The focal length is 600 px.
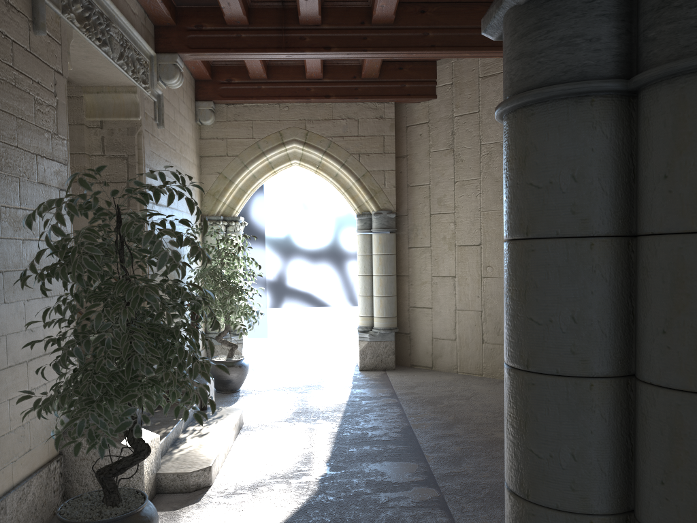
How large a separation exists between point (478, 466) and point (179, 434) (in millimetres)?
1910

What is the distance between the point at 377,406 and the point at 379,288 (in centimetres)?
185

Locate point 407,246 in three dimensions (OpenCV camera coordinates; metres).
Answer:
(0.67, -0.49, 6.81)

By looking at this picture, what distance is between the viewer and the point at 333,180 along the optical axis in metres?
6.75

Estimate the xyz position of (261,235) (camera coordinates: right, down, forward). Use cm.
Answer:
(-123, -75, 845)

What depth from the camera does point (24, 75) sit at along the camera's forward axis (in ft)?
9.03

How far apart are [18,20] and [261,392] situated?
12.3ft

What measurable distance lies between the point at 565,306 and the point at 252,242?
25.2 ft

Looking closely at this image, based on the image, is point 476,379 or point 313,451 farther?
point 476,379

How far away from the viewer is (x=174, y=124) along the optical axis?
547 cm

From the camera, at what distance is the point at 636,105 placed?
3.23ft

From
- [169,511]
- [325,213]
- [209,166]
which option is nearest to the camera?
[169,511]

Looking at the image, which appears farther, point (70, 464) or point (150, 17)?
point (150, 17)

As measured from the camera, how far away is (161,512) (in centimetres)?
303

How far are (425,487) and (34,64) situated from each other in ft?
9.51

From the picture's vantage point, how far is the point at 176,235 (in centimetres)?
220

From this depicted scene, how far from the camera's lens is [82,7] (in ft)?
11.0

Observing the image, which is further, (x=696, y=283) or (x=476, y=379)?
(x=476, y=379)

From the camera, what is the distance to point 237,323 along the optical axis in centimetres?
545

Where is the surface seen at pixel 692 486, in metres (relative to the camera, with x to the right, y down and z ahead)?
(0.50, 0.29, 0.88)

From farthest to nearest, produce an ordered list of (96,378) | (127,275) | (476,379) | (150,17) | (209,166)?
(209,166) > (476,379) > (150,17) > (127,275) > (96,378)

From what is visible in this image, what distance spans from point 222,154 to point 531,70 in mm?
5871

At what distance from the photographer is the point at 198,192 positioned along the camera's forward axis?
253 inches
